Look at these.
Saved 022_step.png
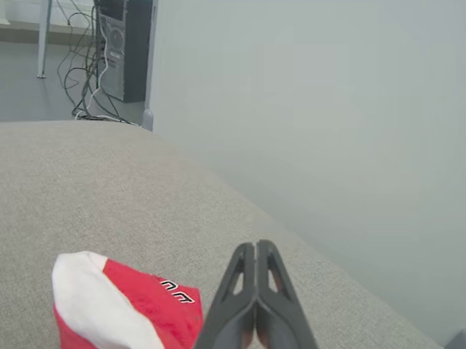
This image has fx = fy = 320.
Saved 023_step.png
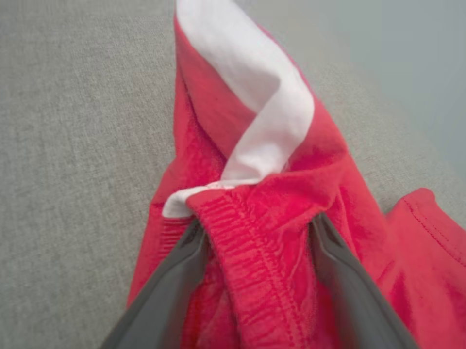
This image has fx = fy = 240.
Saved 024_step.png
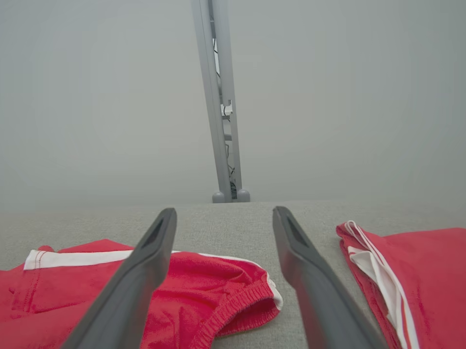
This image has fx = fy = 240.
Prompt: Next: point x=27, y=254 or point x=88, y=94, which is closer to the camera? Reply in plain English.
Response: Checking point x=27, y=254 against point x=88, y=94, the one with less depth is point x=27, y=254.

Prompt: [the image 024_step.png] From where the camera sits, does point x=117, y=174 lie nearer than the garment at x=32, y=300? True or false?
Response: False.

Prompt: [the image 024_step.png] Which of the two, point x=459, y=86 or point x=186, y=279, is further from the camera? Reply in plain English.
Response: Comparing point x=459, y=86 with point x=186, y=279, the object at greater depth is point x=459, y=86.

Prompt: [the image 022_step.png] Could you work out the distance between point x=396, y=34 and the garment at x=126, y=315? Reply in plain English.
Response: Taking depth into account, point x=396, y=34 and the garment at x=126, y=315 are 547 millimetres apart.

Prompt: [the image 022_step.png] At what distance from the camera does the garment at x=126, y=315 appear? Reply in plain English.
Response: The garment at x=126, y=315 sits 143 millimetres from the camera.

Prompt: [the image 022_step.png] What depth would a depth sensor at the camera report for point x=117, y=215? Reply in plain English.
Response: The depth at point x=117, y=215 is 321 millimetres.

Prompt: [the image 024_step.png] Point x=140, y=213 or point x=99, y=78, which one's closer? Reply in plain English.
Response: Out of point x=99, y=78 and point x=140, y=213, closest to the camera is point x=140, y=213.

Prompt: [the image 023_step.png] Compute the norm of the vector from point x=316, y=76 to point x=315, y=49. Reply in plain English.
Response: Between point x=316, y=76 and point x=315, y=49, the distance is 52 millimetres.

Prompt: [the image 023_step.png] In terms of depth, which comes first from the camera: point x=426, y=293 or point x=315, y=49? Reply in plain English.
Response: Checking point x=426, y=293 against point x=315, y=49, the one with less depth is point x=426, y=293.

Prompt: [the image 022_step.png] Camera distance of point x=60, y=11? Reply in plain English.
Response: Measured from the camera, point x=60, y=11 is 2444 millimetres away.

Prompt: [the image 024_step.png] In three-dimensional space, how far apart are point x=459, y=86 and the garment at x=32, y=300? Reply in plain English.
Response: The vector from point x=459, y=86 to the garment at x=32, y=300 has a length of 870 millimetres.

